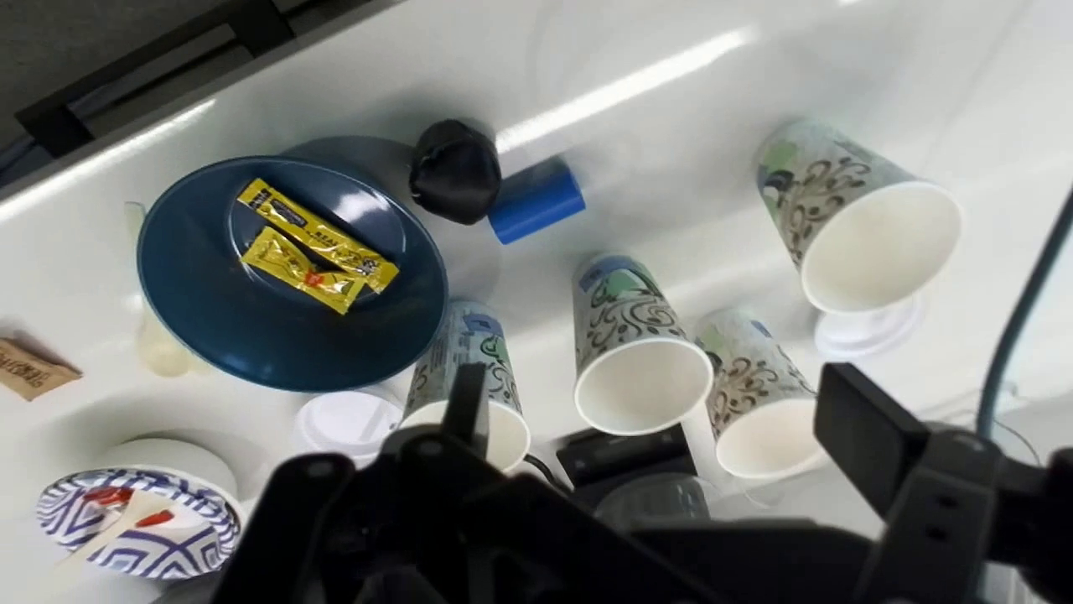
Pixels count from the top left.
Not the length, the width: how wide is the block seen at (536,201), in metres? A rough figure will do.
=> 0.06 m
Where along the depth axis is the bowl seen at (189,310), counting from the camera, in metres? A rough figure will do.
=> 0.39 m
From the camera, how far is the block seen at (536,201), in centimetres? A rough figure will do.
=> 39 cm
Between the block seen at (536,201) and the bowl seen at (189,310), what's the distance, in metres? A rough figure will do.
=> 0.23 m
